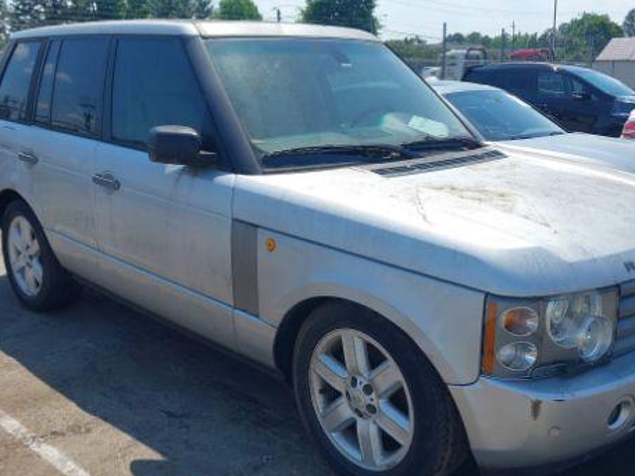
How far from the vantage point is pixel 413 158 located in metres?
3.79

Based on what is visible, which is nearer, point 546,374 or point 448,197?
point 546,374

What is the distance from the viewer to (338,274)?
9.75ft

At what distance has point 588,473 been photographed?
3288 millimetres

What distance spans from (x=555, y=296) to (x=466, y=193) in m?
0.78

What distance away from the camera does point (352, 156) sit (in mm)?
3643

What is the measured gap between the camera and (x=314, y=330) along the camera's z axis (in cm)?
317

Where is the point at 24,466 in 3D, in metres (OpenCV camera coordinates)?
(-1.32, 1.03, 3.40)

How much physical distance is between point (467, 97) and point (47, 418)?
17.2ft

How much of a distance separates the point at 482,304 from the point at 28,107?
3.75 meters

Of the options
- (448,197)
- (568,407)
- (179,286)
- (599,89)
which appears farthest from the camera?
(599,89)

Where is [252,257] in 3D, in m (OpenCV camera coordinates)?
(-0.29, 0.09, 3.36)

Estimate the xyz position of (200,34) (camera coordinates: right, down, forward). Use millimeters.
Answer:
(-598, -1048, 3886)

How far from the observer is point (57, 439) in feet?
11.9

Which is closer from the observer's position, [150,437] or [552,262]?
[552,262]

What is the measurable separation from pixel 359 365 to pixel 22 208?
318 cm

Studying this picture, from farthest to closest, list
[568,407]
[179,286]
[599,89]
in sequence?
[599,89]
[179,286]
[568,407]

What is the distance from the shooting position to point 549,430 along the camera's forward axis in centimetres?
256

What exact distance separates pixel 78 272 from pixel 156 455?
68.3 inches

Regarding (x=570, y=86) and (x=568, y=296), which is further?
(x=570, y=86)

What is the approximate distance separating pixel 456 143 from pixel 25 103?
296 centimetres

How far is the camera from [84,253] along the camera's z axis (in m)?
4.57

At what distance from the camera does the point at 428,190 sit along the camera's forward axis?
10.6 ft
